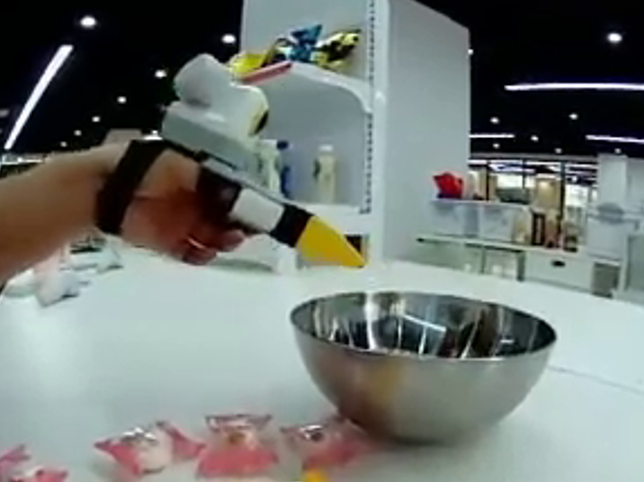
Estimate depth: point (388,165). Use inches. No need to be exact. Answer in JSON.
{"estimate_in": 121}
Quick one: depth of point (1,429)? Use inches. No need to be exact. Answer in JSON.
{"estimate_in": 12}
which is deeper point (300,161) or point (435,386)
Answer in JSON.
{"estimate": "point (300,161)"}
